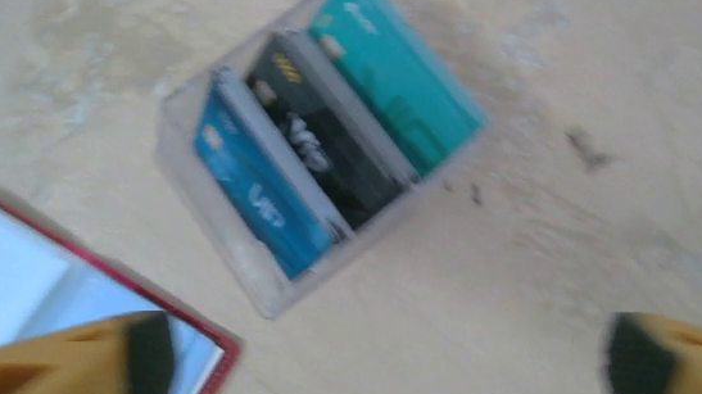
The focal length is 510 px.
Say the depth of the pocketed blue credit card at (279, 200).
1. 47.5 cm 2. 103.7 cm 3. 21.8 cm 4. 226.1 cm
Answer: 3
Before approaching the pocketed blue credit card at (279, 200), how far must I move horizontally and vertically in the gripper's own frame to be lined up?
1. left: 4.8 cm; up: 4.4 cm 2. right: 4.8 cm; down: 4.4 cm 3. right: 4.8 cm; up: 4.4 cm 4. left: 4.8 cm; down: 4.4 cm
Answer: 4
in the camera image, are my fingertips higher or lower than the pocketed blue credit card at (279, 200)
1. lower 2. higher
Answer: 1
